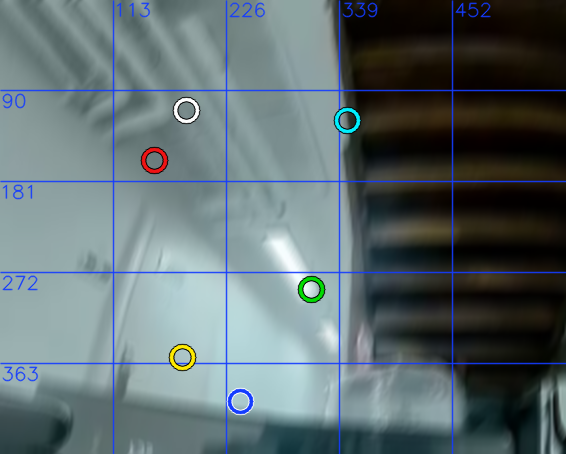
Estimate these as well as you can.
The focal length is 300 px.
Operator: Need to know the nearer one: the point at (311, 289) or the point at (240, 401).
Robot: point at (240, 401)
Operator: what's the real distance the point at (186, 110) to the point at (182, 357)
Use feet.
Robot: 6
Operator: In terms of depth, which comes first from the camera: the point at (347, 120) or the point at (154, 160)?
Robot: point at (347, 120)
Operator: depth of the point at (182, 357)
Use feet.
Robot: 7
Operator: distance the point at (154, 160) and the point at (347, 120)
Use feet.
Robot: 4
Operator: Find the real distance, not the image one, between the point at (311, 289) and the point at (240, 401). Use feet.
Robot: 4
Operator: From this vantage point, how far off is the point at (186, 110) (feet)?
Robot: 6
